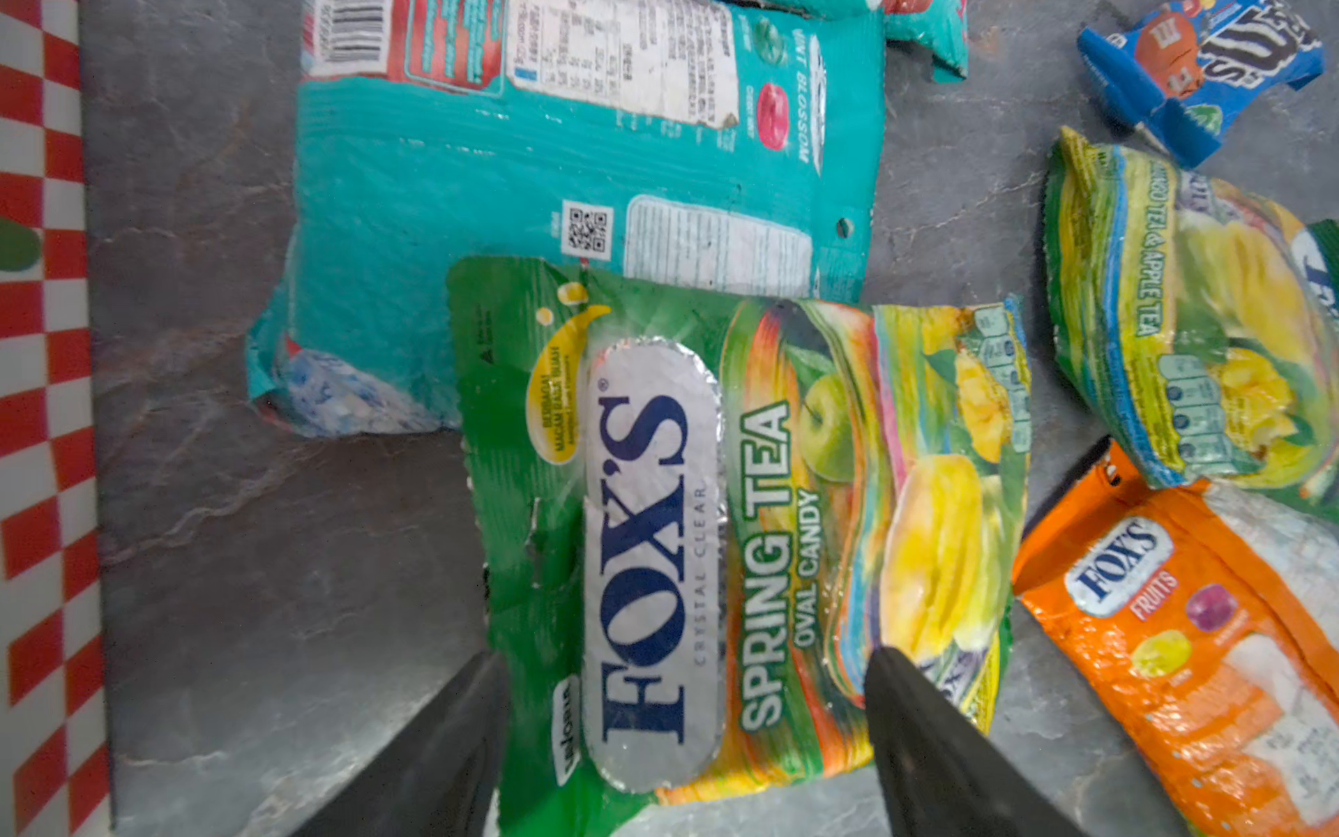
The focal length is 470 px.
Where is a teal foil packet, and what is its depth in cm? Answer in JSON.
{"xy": [508, 182], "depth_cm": 11.0}
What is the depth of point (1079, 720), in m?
0.170
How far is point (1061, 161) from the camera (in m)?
0.182
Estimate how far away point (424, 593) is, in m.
0.126
